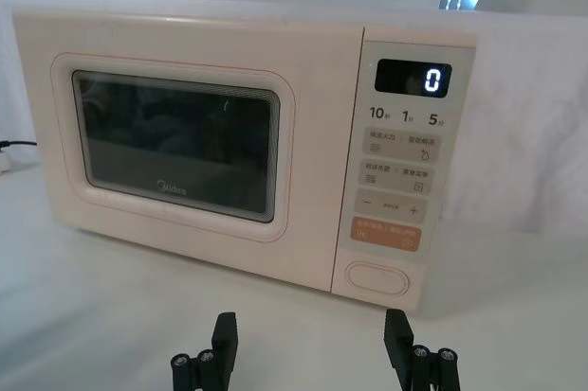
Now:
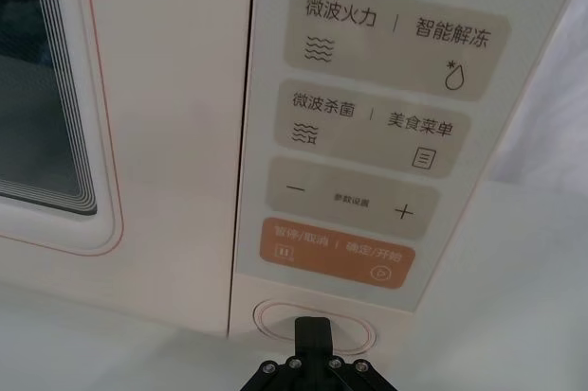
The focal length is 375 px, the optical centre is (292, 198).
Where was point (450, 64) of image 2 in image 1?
[422, 151]
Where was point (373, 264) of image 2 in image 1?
[403, 238]
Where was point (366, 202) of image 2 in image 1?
[397, 206]
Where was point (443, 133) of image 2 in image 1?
[424, 176]
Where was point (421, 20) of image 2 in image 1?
[410, 137]
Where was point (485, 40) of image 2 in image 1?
[433, 142]
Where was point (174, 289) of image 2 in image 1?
[305, 259]
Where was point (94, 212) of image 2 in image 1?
[271, 220]
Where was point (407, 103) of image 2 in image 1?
[409, 165]
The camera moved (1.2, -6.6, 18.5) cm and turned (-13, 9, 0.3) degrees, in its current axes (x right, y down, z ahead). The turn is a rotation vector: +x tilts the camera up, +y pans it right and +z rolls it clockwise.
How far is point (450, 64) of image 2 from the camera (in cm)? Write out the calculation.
In image 1: (422, 151)
Lens distortion: small
With the camera's turn undone = (422, 151) rotated by (13, -9, -0.3) degrees = (363, 64)
Parallax in x = 363 - 450 = -87 px
Pixels from centre = 363 - 292 = 71 px
Depth = (focal length * move right - pixels from centre * move ahead) / parallax = (375 * 1.2 - 71 * 18.5) / (-87) = (450 - 1313.5) / (-87) = -863.5 / (-87) = 9.9 cm
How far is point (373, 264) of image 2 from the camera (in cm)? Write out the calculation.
In image 1: (403, 238)
Lens distortion: small
With the camera's turn undone = (403, 238) rotated by (13, -9, -0.3) degrees = (341, 152)
Parallax in y = 152 - 264 = -112 px
Pixels from centre = 152 - 198 = -46 px
Depth = (focal length * move down - pixels from centre * move ahead) / parallax = (375 * (-6.6) - (-46) * 18.5) / (-112) = (-2475 - (-851)) / (-112) = -1624 / (-112) = 14.5 cm
